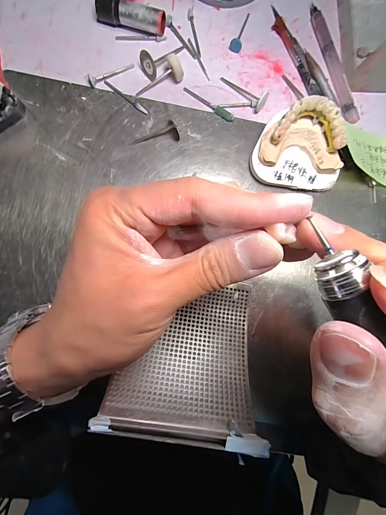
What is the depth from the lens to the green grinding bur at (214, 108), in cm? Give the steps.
Edges: (183, 88), (233, 119)
Real span parallel to the image plane ≈ 5.5 cm
Span in the image = √((233 - 183)² + (119 - 88)²) = 59 px
Focal length ≈ 240 px
Depth = focal length × real span / span in the image = 240 × 5.5 / 59 = 22.4 cm
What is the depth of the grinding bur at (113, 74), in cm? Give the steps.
Edges: (87, 78), (134, 67)
Real span parallel to the image plane ≈ 4.3 cm
Span in the image = √((134 - 87)² + (78 - 67)²) = 48 px
Depth = focal length × real span / span in the image = 240 × 4.3 / 48 = 21.5 cm
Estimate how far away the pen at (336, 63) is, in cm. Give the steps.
Edges: (311, 3), (354, 124)
Real span parallel to the image plane ≈ 12.1 cm
Span in the image = √((354 - 311)² + (124 - 3)²) = 128 px
Depth = focal length × real span / span in the image = 240 × 12.1 / 128 = 22.7 cm
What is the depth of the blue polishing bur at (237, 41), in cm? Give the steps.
Edges: (248, 13), (238, 53)
Real span parallel to the image plane ≈ 3.9 cm
Span in the image = √((248 - 238)² + (53 - 13)²) = 41 px
Depth = focal length × real span / span in the image = 240 × 3.9 / 41 = 22.8 cm
